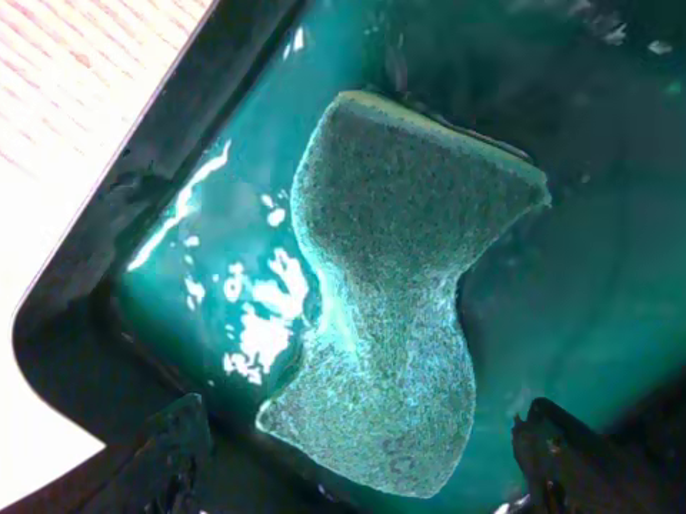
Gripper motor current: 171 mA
Q: Could you estimate how far the point at (610,159) is from the camera in inches? Answer in a sentence.
A: From the lens, the point at (610,159) is about 5.6 inches away.
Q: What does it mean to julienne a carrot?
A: Cut it into thin strips
Q: For this image, determine the depth of the green sponge located at (403,287). (in inches) Answer in a sentence.
A: From the lens, the green sponge located at (403,287) is about 5.4 inches away.
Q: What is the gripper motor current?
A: 171 mA
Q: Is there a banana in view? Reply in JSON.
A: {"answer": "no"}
Q: Measured from the camera, is the point at (127,276) farther than the point at (250,126)?
A: Yes
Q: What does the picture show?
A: A sponge with a narrow middle lies in a dark, shiny tray on a pale surface, with dark gripper fingers at the bottom edge.
